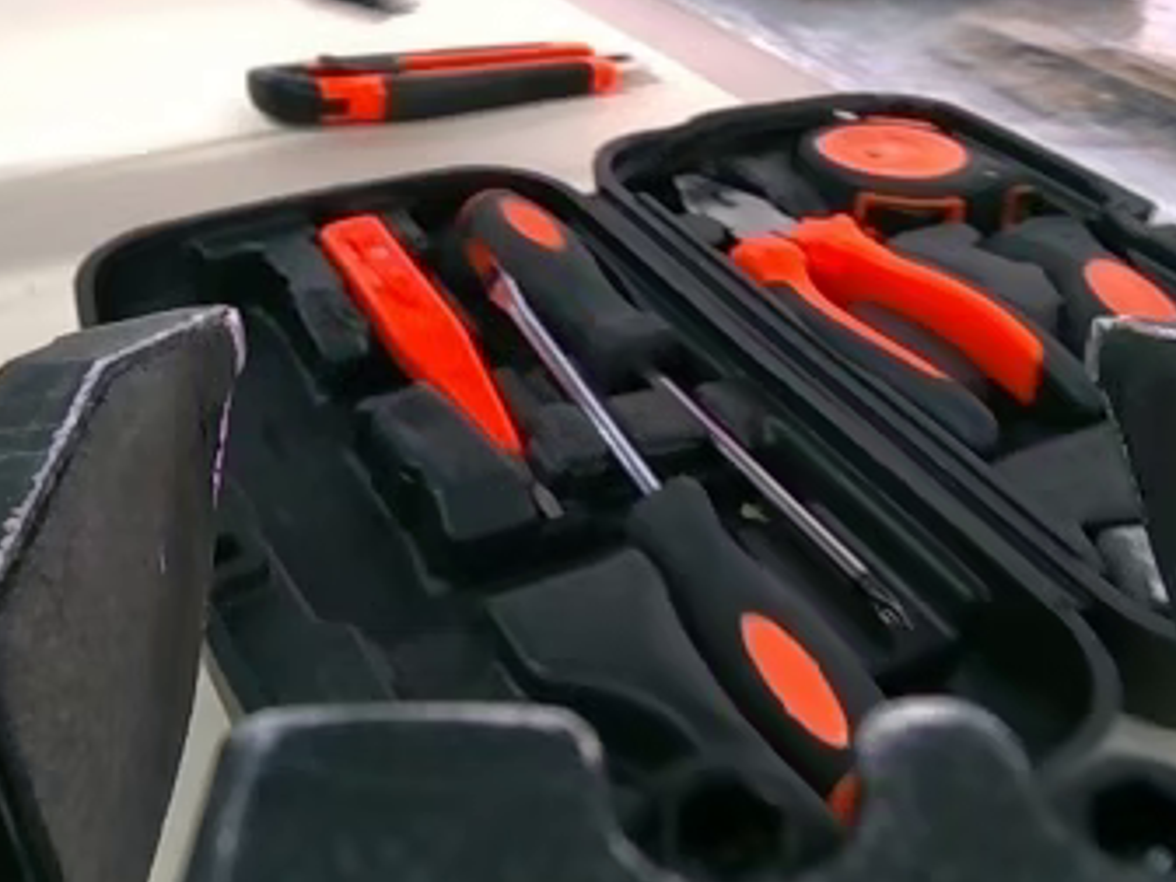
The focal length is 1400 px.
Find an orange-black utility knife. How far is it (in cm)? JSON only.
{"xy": [439, 89], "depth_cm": 51.9}
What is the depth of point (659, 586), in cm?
26.4
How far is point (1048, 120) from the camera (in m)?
0.541
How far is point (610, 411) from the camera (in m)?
0.316
